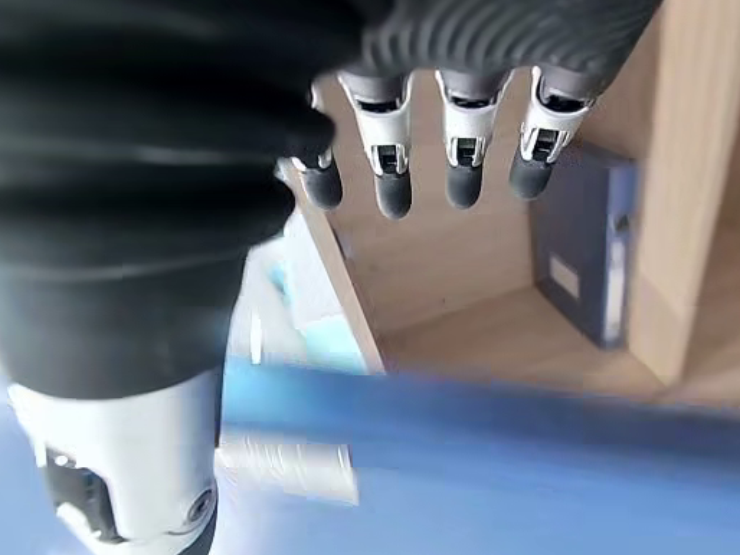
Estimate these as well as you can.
Give me the depth of pixel (x=719, y=475).
about 12.1 cm
Let me know the depth of pixel (x=683, y=416).
about 13.0 cm
Tell me how far into the scene pixel (x=527, y=416) sits, measured from the camera.
about 12.8 cm
From pixel (x=719, y=475), how far is pixel (x=382, y=40)?
about 14.1 cm
Guess how far pixel (x=382, y=40) is from the lens.
about 6.7 cm
